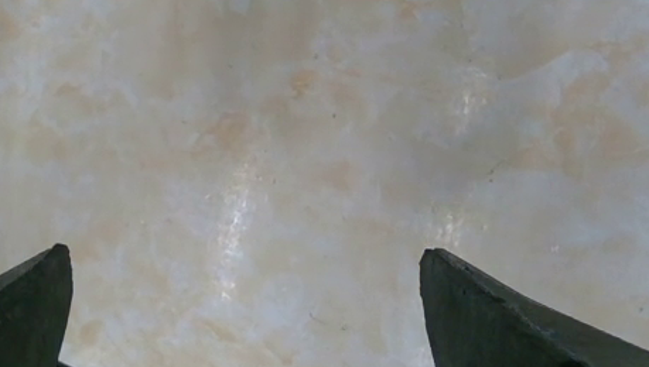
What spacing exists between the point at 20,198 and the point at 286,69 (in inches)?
8.27

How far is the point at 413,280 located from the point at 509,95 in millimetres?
95

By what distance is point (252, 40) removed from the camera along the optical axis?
1.013ft

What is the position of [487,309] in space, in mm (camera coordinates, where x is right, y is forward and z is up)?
(28, 111, -22)

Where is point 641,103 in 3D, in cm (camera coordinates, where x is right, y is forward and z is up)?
(12.3, 25.1, 3.1)

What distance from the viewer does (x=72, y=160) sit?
1.195 feet

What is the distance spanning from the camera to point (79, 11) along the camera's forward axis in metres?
0.347

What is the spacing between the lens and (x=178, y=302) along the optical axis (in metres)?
0.348

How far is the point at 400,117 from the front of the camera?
0.941ft

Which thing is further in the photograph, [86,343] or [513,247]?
[86,343]

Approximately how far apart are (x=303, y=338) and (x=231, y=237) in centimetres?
6.5

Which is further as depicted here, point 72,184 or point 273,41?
point 72,184

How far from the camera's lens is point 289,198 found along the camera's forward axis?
31.3 centimetres

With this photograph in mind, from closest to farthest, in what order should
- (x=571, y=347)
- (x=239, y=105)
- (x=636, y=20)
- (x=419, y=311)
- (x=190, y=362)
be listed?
(x=571, y=347)
(x=636, y=20)
(x=419, y=311)
(x=239, y=105)
(x=190, y=362)

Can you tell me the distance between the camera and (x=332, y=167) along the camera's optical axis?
30.2 centimetres

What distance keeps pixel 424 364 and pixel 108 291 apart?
0.195 meters

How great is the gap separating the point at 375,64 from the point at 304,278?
0.113 m

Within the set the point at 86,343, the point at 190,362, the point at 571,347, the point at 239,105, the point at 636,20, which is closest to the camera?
the point at 571,347

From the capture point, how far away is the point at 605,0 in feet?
0.823

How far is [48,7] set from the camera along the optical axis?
0.356 meters

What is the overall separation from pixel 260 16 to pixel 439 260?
202mm

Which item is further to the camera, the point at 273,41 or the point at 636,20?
the point at 273,41

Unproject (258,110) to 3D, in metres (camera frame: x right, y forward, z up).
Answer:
(-0.035, 0.313, 0.038)
